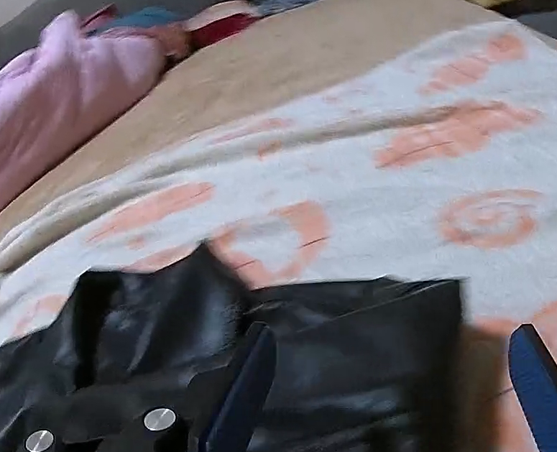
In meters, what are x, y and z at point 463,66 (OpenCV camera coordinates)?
(0.204, -0.185, 0.449)

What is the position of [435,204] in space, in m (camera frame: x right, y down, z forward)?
(0.105, -0.015, 0.283)

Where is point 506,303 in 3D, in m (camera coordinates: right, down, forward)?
(0.112, 0.040, 0.196)

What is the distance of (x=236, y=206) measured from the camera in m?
0.41

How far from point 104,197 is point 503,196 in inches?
18.89

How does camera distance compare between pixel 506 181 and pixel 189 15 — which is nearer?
pixel 506 181

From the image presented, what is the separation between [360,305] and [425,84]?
338mm

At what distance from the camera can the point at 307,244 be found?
31.4cm

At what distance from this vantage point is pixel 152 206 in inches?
19.24

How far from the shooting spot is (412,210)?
0.951 ft

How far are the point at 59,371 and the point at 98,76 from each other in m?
0.98

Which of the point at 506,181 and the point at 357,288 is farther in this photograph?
the point at 506,181

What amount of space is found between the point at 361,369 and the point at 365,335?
15 mm

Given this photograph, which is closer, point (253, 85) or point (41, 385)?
point (41, 385)

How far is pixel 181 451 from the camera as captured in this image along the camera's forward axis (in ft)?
0.26

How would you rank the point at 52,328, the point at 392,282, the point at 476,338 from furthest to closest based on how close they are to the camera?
the point at 52,328 → the point at 392,282 → the point at 476,338

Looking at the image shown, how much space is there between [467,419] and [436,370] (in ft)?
0.13

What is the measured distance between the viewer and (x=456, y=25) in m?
0.63

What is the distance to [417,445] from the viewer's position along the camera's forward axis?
0.13m

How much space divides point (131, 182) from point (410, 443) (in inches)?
19.70

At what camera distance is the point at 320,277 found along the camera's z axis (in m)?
0.28

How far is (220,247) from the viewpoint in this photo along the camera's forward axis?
362 millimetres

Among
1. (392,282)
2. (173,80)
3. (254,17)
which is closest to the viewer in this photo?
(392,282)
